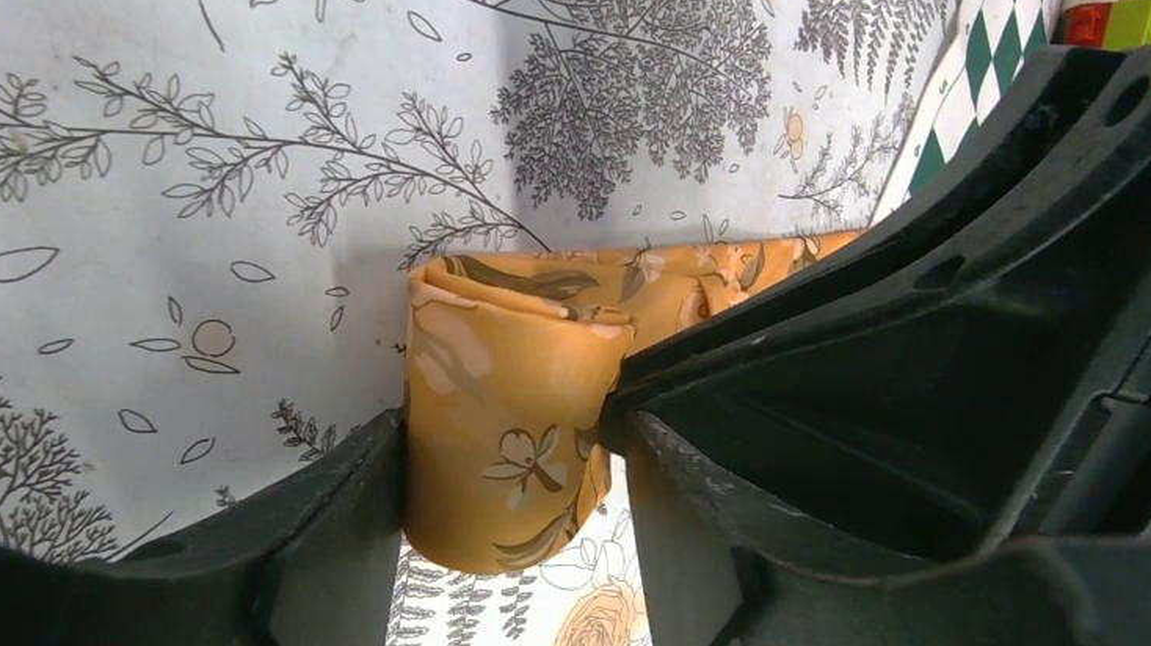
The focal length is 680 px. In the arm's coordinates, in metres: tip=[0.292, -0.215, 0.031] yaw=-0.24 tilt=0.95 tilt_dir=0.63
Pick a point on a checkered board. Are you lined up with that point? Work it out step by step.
Checkered board: at (987, 43)
Where the gripper would land, going straight down: (517, 425)
Error right in the image ~ 0.340 m
Error up in the image ~ 0.132 m
Image right, in the arm's axes = (cos(yaw), sin(yaw)) = (cos(-0.24), sin(-0.24)) = (0.971, -0.238)
Image up, in the arm's axes = (-sin(yaw), cos(yaw)) = (0.238, 0.971)
Move = error right * image right + error up * image up = 0.340 * (0.971, -0.238) + 0.132 * (0.238, 0.971) = (0.362, 0.047) m
Target = tip + move = (0.292, -0.215) + (0.362, 0.047) = (0.654, -0.168) m
Distance to move = sqrt(0.362**2 + 0.047**2) = 0.365 m
Lined up (within 0.02 m)? 0.365 >= 0.02, so no
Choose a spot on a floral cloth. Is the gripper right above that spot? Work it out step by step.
Floral cloth: at (526, 322)
Where the gripper would land, going straight down: (517, 425)
Error right in the image ~ -0.015 m
Error up in the image ~ 0.027 m
Image right, in the arm's axes = (cos(yaw), sin(yaw)) = (cos(-0.24), sin(-0.24)) = (0.971, -0.238)
Image up, in the arm's axes = (-sin(yaw), cos(yaw)) = (0.238, 0.971)
Move = error right * image right + error up * image up = -0.015 * (0.971, -0.238) + 0.027 * (0.238, 0.971) = (-0.008, 0.030) m
Target = tip + move = (0.292, -0.215) + (-0.008, 0.030) = (0.284, -0.185) m
Distance to move = sqrt((-0.008)**2 + 0.030**2) = 0.031 m
Lined up (within 0.02 m)? 0.031 >= 0.02, so no
